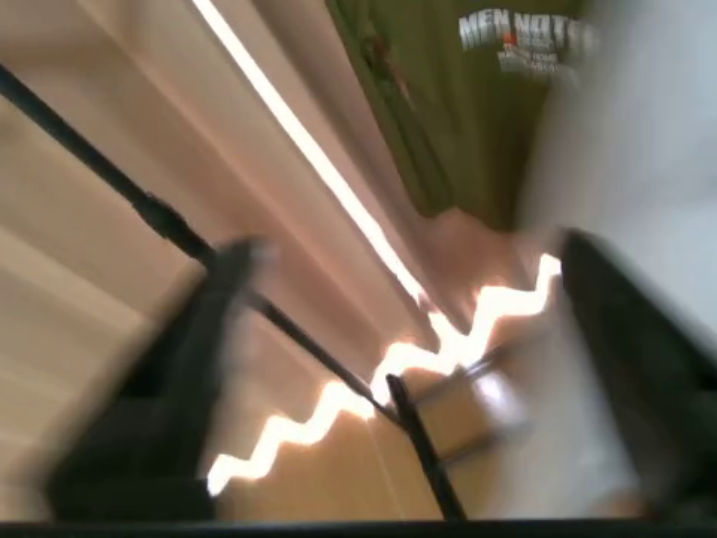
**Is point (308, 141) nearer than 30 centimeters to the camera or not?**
No.

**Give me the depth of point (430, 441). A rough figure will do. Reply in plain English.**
113 centimeters or so.

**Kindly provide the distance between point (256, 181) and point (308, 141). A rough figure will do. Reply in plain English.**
Roughly 13 centimeters in a straight line.

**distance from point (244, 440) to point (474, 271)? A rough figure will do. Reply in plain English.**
Around 75 centimeters, point to point.

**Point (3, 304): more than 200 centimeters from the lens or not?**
No.

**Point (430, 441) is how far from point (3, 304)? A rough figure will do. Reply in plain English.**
They're about 88 centimeters apart.

